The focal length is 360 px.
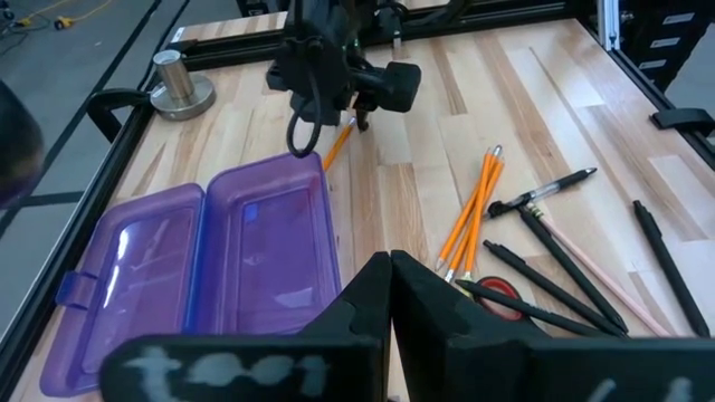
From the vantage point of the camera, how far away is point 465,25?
0.618m

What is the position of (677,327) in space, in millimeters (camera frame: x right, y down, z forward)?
(263, 102, 297)

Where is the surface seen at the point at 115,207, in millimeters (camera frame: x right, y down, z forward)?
(-306, 4, 449)

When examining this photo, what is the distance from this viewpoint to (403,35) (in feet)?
2.053

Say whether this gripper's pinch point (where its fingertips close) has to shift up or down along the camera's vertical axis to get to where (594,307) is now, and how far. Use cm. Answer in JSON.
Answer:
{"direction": "down", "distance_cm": 7.2}

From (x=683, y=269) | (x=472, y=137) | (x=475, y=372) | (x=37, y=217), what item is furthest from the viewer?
(x=37, y=217)

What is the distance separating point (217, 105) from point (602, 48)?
611 millimetres

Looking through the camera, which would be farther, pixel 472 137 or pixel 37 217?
pixel 37 217

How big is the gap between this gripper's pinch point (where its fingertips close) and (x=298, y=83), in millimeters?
255

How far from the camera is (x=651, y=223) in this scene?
1.147 feet

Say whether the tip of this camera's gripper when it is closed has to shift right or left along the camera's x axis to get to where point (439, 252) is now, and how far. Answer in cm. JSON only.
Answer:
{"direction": "right", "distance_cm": 7.1}

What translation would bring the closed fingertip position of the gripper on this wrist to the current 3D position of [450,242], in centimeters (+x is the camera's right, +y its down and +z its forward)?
(8.2, 2.0, 25.8)

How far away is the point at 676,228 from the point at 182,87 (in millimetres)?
661

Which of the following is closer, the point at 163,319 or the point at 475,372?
the point at 475,372

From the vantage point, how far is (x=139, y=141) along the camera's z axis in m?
0.548

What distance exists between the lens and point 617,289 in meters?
0.318

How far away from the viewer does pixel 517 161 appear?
1.413ft

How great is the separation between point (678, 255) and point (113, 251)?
0.593 m

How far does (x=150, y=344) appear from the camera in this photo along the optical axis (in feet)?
0.115

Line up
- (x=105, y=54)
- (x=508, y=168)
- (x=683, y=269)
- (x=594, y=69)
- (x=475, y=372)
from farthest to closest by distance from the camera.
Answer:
1. (x=105, y=54)
2. (x=594, y=69)
3. (x=508, y=168)
4. (x=683, y=269)
5. (x=475, y=372)

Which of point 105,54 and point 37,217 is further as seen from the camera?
point 105,54

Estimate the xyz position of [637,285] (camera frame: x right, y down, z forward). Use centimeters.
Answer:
(25.0, 7.3, 32.2)

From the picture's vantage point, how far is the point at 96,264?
1.345 ft

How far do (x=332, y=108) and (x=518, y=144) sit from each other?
0.784 feet

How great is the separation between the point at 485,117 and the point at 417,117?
9.1cm

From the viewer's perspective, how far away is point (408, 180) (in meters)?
0.433

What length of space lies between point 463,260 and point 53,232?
6.264 feet
